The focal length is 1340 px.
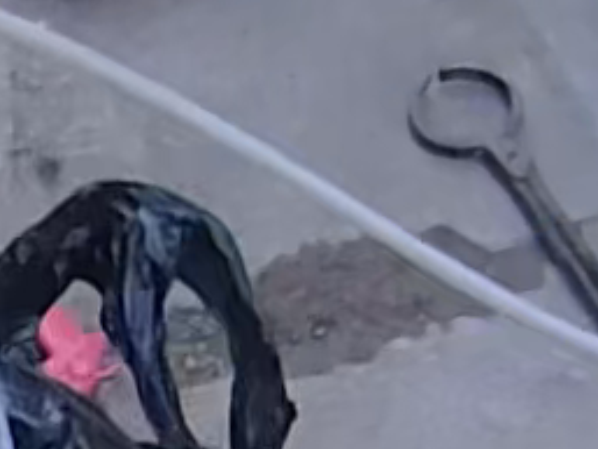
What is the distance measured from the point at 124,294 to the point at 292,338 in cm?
42.1

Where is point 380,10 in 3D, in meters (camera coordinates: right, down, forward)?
(0.068, -0.181, 1.146)

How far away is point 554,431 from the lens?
944mm

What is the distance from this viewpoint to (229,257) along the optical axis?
22.77 inches

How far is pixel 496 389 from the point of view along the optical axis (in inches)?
37.77

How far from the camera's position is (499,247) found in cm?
103.7

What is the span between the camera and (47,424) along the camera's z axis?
0.500 m

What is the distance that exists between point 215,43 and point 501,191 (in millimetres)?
272

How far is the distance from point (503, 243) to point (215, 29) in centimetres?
30.6

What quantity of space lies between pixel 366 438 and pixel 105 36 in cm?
41.9

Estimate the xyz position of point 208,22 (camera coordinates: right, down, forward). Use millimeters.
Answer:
(-78, -172, 1138)

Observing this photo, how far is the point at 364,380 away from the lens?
0.966 metres

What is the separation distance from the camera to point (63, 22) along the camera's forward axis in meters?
1.141

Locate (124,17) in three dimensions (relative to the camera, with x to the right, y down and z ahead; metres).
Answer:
(-0.149, -0.176, 1.136)

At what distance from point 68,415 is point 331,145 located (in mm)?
609

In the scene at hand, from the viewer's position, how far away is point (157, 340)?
568mm

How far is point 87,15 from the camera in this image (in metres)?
1.138

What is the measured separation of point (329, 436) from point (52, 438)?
1.510ft
